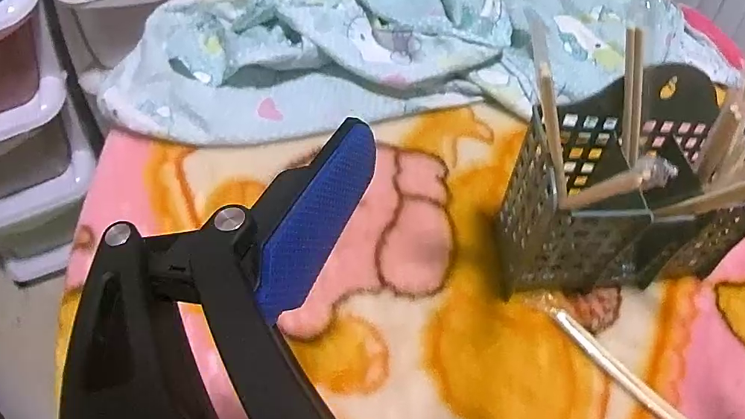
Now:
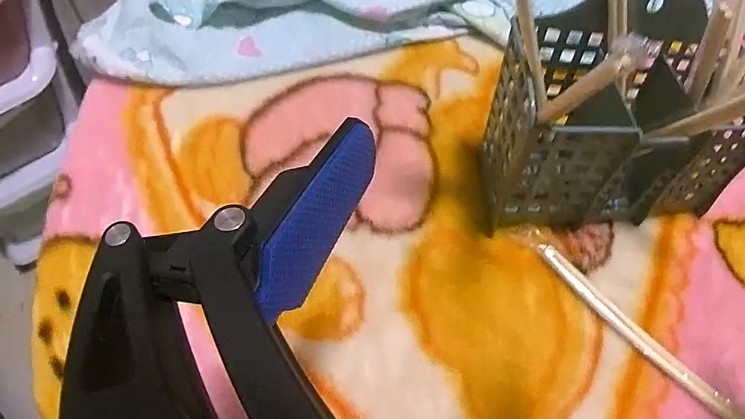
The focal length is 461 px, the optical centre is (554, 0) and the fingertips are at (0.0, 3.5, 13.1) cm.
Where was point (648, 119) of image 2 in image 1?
[658, 198]
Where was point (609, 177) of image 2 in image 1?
[620, 250]
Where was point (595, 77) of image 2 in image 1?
[616, 183]
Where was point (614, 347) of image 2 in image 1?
[620, 401]
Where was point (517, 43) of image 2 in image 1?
[538, 130]
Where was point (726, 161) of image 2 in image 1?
[729, 232]
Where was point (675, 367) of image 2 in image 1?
[676, 418]
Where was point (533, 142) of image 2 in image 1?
[553, 225]
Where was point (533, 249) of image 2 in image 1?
[546, 313]
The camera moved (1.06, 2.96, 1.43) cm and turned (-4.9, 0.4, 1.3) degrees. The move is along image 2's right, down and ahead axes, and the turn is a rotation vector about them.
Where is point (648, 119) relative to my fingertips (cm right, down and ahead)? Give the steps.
In image 1: (658, 198)
Lens distortion: too large to triangulate
Depth by eye ≈ 29.9 cm
Right of the camera ≈ 6.3 cm
Down from the camera ≈ 8.0 cm
Offset = (right, down, depth) - fingertips = (6.3, 8.0, 29.9) - (0.0, 3.5, 13.1) = (6.3, 4.5, 16.8) cm
Between the fingers? no
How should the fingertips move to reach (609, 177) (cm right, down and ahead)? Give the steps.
In image 1: (620, 250)
Lens distortion: too large to triangulate
Depth by eye ≈ 25.3 cm
Right of the camera ≈ 3.2 cm
Down from the camera ≈ 10.3 cm
Offset = (right, down, depth) - fingertips = (3.2, 10.3, 25.3) - (0.0, 3.5, 13.1) = (3.2, 6.8, 12.2) cm
Between the fingers? no
